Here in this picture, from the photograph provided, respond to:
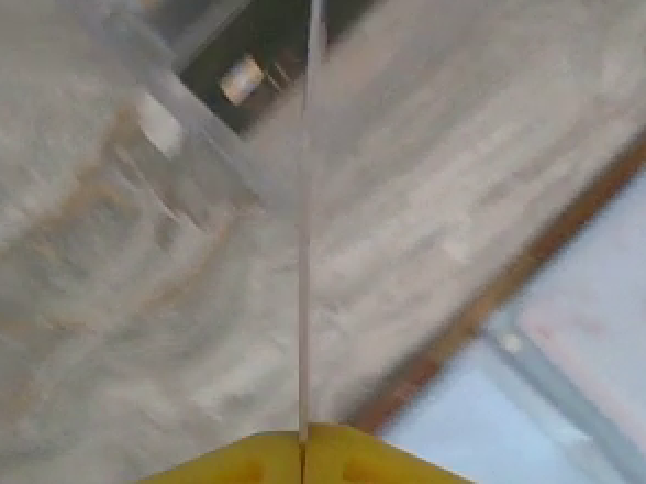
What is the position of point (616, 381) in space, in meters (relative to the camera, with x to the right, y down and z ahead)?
(0.086, 0.040, 0.261)

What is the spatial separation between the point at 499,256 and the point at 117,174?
11.5 centimetres

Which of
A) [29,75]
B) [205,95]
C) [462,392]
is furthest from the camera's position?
[462,392]

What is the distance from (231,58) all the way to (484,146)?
0.288 feet

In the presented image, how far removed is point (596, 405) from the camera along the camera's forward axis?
10.31 inches

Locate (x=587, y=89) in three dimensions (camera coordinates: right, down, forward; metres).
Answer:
(0.079, -0.046, 0.256)

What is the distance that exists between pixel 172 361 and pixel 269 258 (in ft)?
0.135

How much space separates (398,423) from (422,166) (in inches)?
2.96

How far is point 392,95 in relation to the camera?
250 millimetres

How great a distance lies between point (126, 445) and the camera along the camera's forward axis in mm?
257

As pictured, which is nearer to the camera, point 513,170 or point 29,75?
point 29,75

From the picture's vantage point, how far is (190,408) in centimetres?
25.8

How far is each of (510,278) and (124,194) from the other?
0.383 ft

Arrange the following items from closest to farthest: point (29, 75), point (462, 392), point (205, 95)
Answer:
point (205, 95)
point (29, 75)
point (462, 392)

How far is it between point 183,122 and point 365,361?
3.49 inches

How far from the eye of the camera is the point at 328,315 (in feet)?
0.846

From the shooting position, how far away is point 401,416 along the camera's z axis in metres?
0.260

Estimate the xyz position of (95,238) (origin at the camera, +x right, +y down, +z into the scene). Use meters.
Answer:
(-0.065, -0.001, 0.246)

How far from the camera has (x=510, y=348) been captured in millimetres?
257

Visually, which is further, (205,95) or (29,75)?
(29,75)

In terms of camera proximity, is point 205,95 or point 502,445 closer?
point 205,95

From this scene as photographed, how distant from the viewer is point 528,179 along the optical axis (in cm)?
25.9

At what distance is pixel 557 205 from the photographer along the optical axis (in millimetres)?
261
